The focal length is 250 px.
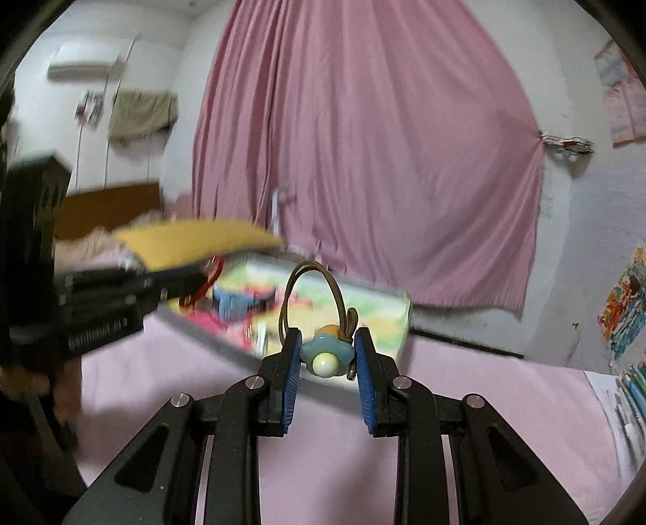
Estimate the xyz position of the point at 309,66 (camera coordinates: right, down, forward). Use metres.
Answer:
(-0.098, -1.320, 1.182)

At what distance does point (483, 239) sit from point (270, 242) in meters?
1.062

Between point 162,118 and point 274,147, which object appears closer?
point 274,147

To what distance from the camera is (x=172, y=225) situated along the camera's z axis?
2.511ft

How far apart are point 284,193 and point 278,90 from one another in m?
0.734

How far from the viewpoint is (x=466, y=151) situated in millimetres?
987

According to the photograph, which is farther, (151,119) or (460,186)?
(151,119)

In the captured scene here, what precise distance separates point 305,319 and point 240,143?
5.435ft

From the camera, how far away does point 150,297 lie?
4.94 inches

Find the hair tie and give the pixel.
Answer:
[311,275]

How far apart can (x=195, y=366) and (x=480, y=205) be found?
131.6 cm

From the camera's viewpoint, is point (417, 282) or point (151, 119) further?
point (151, 119)

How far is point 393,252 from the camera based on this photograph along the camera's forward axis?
1350 millimetres

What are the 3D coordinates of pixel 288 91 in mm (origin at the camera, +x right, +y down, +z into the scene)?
(-237, -1199, 1313)

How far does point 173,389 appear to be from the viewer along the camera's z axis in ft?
0.669

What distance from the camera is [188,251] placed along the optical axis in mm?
660

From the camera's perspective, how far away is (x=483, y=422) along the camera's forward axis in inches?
1.99

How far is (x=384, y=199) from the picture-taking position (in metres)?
1.278
